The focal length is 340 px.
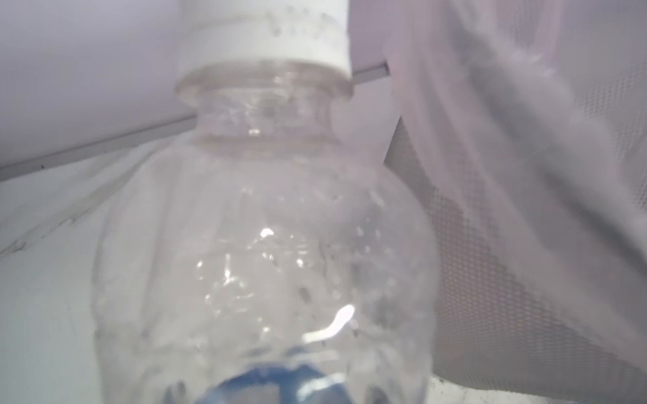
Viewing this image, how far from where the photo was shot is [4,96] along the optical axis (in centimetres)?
32.1

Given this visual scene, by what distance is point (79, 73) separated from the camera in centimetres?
33.9

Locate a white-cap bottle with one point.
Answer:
(261, 257)

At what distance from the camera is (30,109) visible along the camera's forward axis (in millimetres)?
345

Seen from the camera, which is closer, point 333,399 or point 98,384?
point 333,399

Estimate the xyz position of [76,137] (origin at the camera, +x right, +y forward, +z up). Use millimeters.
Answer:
(-316, 401, 78)

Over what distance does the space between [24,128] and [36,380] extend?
0.866ft

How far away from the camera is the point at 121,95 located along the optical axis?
0.38 meters

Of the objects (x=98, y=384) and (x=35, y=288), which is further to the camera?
(x=35, y=288)

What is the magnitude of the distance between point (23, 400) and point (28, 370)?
2.4 cm

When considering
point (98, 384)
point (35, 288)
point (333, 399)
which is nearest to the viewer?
point (333, 399)

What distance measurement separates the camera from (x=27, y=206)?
354 millimetres

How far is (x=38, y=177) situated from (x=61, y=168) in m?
0.03

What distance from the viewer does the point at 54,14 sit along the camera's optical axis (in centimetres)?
28.6

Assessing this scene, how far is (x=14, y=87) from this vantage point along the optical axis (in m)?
0.32

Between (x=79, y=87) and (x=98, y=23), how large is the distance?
8.1 centimetres

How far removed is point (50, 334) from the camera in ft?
0.99

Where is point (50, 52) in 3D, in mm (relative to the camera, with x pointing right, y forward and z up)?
(-271, 309, 139)
